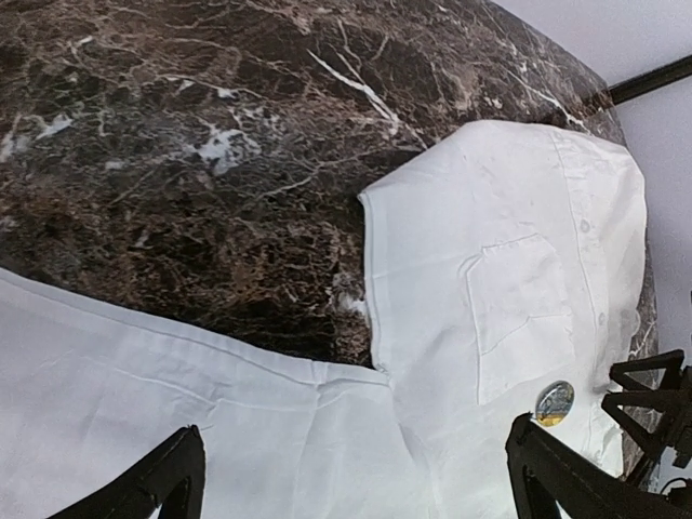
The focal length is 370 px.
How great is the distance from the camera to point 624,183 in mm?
317

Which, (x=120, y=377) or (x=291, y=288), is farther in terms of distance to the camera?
(x=291, y=288)

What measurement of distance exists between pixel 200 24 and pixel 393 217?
0.17m

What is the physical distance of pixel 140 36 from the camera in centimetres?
16.6

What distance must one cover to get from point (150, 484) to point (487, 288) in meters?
0.24

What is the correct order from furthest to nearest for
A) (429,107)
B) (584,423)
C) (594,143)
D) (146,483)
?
(594,143)
(584,423)
(429,107)
(146,483)

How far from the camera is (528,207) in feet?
0.89

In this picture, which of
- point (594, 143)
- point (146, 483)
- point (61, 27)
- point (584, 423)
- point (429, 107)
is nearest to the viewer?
point (146, 483)

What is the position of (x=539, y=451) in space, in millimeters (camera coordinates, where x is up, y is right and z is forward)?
(-47, 49, 73)

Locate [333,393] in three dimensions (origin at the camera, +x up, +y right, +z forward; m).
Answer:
(-0.073, -0.003, 0.192)

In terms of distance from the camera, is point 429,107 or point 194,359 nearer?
point 194,359

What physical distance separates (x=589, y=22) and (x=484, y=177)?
41.4 cm

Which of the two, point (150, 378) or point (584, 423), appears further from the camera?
point (584, 423)

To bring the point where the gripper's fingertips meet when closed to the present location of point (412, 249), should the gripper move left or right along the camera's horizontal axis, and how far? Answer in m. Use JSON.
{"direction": "right", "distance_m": 0.043}

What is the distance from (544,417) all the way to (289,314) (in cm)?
24.9

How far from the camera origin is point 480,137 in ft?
0.84

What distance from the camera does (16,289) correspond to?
0.12 metres

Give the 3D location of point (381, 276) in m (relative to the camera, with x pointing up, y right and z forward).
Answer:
(-0.011, 0.025, 0.216)

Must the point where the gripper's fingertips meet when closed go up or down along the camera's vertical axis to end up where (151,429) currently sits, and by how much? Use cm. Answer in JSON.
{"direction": "down", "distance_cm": 2.5}

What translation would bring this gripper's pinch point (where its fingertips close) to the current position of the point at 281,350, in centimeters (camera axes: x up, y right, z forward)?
(0.7, -3.2, 9.2)

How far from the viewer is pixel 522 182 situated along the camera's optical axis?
0.891ft

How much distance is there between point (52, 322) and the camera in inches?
5.17

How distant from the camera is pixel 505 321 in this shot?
25.3 cm

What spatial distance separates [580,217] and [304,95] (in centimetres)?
26.9

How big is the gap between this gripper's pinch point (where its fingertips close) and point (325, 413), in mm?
100

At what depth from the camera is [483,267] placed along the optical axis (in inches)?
9.72

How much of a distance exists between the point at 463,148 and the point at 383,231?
95 millimetres
